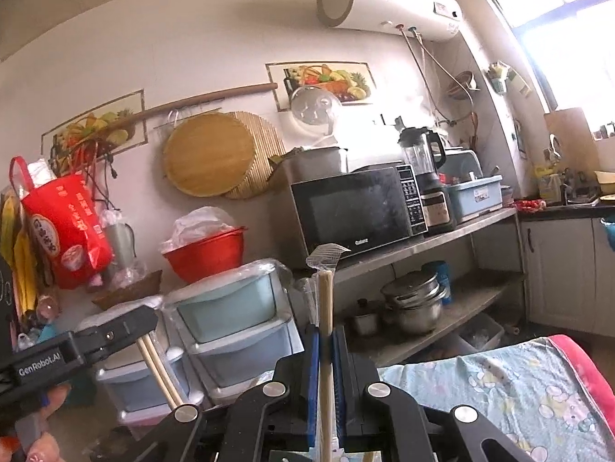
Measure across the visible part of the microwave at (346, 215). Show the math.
Real span ≈ 25.5 cm
Edge pixels: (337, 175), (355, 254)
Span in the image = √((355 - 337)² + (254 - 175)²) = 81 px
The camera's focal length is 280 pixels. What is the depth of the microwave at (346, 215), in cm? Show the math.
Distance = focal length · real span / span in the image = 280 · 25.5 / 81 = 88.1 cm
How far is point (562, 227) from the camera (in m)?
0.980
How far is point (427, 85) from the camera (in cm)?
132.6
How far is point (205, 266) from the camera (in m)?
0.765
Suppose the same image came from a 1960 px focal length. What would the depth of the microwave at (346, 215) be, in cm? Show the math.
Distance = focal length · real span / span in the image = 1960 · 25.5 / 81 = 617.0 cm
